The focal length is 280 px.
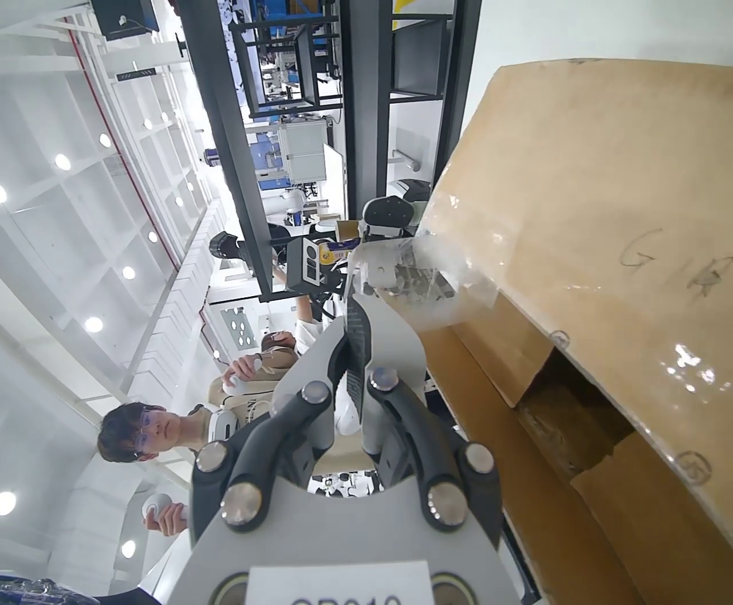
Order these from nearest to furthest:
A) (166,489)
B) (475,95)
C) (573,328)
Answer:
1. (573,328)
2. (475,95)
3. (166,489)

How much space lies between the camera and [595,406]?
0.726ft

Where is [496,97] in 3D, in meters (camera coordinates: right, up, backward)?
(0.096, 0.142, -0.190)

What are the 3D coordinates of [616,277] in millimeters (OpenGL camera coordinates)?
(123, 9, -129)

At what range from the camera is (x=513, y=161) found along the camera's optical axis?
0.605 feet

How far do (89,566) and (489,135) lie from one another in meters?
4.907

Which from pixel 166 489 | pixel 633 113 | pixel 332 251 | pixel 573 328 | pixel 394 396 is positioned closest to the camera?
pixel 394 396

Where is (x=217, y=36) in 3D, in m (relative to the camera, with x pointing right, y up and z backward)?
(-0.301, 0.537, -0.531)

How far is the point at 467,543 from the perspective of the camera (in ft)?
0.187

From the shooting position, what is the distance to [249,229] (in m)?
0.616

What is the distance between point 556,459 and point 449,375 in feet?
0.347

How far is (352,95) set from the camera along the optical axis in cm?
74.5

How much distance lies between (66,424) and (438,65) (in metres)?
4.907

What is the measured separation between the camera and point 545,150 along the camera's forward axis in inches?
6.27

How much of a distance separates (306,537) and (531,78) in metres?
0.242

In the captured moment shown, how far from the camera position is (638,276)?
120mm

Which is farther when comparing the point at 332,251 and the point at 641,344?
the point at 332,251

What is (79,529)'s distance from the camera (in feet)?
8.533

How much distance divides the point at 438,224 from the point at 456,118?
2.371ft

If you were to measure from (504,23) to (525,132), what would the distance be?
1.100 feet

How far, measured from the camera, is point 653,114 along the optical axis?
0.333ft

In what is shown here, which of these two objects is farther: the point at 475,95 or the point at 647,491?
the point at 475,95

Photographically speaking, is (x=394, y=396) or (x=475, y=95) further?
(x=475, y=95)
